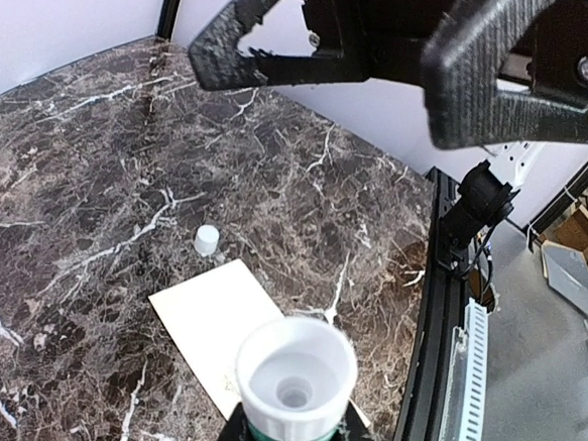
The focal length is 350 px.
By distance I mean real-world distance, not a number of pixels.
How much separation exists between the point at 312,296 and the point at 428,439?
20.7 cm

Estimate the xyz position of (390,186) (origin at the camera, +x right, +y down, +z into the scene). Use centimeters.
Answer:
(17.0, -6.1, 59.2)

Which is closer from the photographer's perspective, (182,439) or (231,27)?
(231,27)

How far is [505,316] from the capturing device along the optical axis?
1.563 feet

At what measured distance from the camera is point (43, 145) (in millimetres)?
362

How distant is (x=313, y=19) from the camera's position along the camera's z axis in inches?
4.65

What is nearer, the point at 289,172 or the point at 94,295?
the point at 94,295

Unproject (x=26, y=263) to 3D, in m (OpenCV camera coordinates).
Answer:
(-0.258, 0.040, 0.264)

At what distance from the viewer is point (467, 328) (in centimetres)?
42.4

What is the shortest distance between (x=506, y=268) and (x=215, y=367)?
558 millimetres

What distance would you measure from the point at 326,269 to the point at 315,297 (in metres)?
0.044

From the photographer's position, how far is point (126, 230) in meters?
0.336

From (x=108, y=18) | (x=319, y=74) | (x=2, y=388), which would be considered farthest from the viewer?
(x=108, y=18)

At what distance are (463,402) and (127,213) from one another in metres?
0.447

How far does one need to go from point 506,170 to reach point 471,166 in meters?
0.282

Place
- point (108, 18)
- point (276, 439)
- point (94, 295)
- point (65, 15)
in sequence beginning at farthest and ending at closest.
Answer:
point (108, 18) > point (65, 15) > point (94, 295) > point (276, 439)

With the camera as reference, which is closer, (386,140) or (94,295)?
(94,295)

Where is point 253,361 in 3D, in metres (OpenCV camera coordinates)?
(-0.008, 0.029, 0.066)

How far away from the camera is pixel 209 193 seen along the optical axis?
417 mm

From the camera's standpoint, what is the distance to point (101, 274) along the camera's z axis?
0.962 feet

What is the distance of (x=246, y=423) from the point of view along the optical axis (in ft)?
0.247

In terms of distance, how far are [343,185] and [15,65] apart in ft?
1.968

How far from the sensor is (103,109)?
449 mm
